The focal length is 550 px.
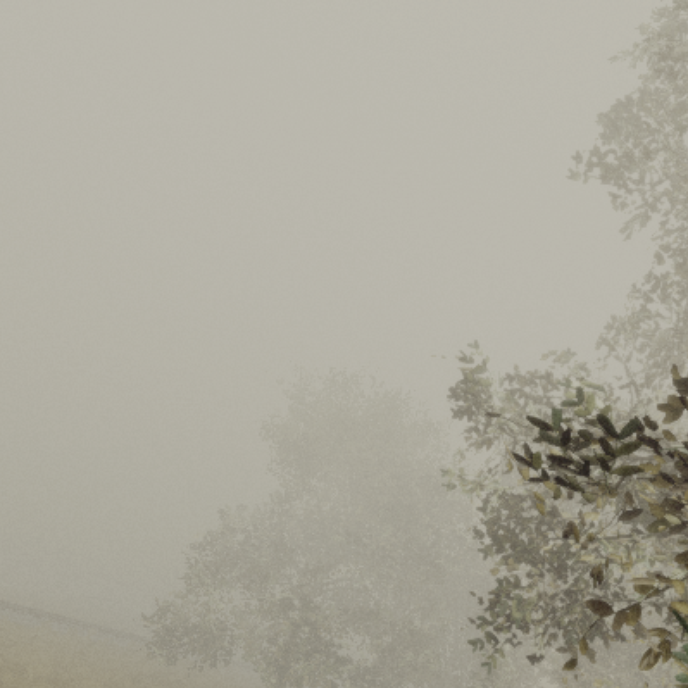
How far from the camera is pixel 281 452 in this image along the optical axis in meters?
27.6

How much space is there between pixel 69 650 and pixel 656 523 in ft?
94.7

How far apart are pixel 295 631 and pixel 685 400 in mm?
22387

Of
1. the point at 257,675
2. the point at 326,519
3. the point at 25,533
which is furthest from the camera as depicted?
the point at 25,533

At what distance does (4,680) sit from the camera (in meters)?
15.6

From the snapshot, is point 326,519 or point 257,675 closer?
point 326,519

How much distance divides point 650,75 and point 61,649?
2821cm

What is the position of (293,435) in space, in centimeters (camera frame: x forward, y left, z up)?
(2711, 223, -462)

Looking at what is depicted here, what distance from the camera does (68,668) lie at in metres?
20.5

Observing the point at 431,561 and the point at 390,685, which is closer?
the point at 431,561

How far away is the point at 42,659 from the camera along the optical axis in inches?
798

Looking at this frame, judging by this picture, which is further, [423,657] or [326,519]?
[326,519]

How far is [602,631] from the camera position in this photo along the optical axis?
653cm

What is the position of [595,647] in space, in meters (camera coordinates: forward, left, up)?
(16.09, -8.28, -9.99)

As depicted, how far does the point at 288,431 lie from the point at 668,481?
2507cm

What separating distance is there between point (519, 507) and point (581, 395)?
4990 millimetres

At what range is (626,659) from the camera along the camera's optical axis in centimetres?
1512

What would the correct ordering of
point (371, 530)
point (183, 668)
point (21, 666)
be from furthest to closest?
point (183, 668) > point (371, 530) > point (21, 666)

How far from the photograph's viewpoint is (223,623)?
2469 cm

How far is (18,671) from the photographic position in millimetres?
16469

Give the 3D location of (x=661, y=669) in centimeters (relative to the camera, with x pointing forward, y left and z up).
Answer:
(1533, -1018, -1045)
